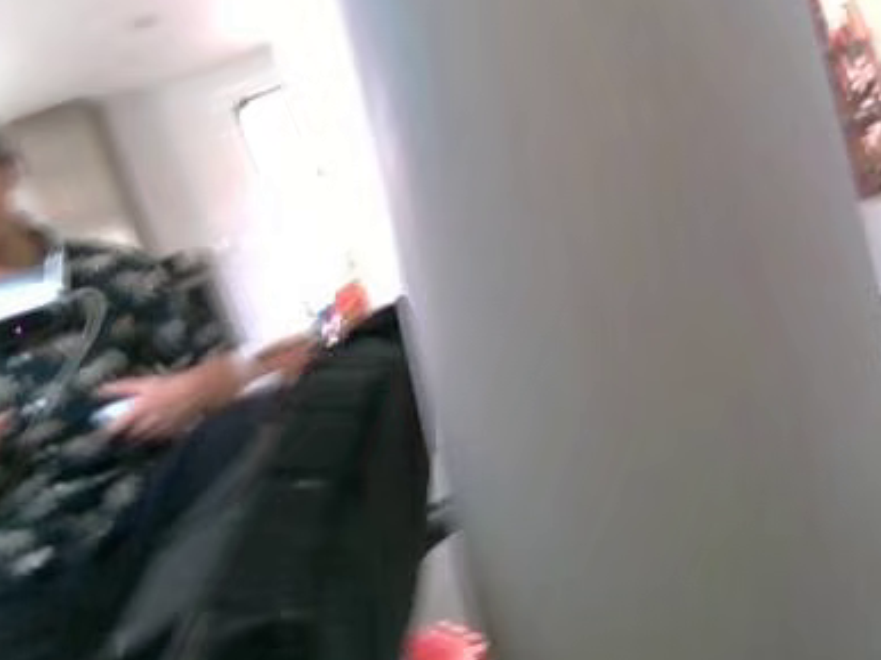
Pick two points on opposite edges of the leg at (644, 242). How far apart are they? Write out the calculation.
Actual size ≈ 3.2 cm
Endpoints: (409, 294), (852, 197)
Size in the image = √((852 − 409)² + (294 − 197)²) = 453 px
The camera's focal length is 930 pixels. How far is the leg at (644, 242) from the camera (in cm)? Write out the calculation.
Distance from the camera = focal length × actual size / size in the image = 930 × 3.2 / 453 = 6.6 cm
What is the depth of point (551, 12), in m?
0.063
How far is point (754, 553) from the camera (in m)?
0.060
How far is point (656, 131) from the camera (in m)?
0.062
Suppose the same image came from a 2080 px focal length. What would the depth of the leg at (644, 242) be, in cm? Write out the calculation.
Distance from the camera = focal length × actual size / size in the image = 2080 × 3.2 / 453 = 14.7 cm
